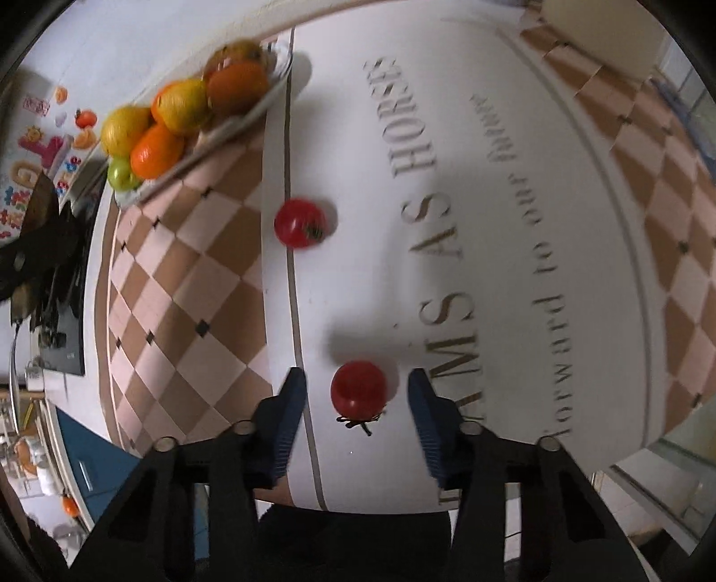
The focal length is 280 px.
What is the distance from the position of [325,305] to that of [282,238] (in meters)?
0.046

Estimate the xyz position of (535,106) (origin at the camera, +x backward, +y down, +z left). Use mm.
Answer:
(-132, -148, -134)

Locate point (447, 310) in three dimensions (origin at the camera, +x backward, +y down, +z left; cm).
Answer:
(-14.0, 0.3, -4.8)

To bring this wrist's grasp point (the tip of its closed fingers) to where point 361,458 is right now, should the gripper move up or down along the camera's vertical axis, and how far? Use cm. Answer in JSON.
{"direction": "down", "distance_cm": 5.3}

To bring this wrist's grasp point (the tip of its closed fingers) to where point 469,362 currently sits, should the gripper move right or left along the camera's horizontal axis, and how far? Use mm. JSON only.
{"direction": "right", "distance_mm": 58}

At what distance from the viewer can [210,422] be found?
176 millimetres

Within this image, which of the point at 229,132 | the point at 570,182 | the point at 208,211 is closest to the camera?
the point at 570,182

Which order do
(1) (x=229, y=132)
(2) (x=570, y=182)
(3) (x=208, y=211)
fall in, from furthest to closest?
(3) (x=208, y=211)
(1) (x=229, y=132)
(2) (x=570, y=182)

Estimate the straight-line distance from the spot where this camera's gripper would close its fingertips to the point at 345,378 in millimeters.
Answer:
7

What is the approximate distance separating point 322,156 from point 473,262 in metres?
0.124

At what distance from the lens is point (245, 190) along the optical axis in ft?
0.623

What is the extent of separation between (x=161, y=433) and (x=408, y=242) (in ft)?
0.888

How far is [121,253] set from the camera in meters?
0.247

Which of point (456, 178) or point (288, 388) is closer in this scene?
point (288, 388)

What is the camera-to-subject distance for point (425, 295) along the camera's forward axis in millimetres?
144

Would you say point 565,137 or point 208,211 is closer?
point 565,137

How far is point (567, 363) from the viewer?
117 mm

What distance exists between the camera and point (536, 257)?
0.421 ft

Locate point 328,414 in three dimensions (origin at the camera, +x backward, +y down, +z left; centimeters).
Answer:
(-15.2, 6.4, 1.6)

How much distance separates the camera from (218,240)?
0.628 ft

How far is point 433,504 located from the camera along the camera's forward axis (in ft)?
0.418

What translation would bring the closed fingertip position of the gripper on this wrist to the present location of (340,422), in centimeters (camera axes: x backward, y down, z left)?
(-1.9, 3.1, 1.0)

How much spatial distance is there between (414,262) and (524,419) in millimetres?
108

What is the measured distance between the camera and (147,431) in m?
0.201

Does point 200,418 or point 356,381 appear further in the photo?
point 200,418

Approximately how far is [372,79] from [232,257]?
0.606ft

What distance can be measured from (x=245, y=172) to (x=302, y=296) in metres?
0.121
